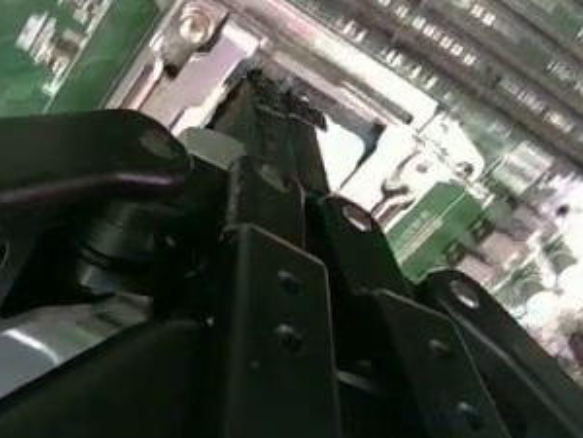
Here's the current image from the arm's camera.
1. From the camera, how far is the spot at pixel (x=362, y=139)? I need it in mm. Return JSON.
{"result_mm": 200}
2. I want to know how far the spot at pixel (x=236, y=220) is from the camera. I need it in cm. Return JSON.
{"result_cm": 11.0}
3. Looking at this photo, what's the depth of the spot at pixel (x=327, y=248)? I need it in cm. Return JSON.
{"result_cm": 12.0}
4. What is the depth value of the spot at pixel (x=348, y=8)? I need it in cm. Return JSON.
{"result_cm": 18.2}
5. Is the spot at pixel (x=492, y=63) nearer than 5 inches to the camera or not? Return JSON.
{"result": false}
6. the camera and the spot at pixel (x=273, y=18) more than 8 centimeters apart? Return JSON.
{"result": true}
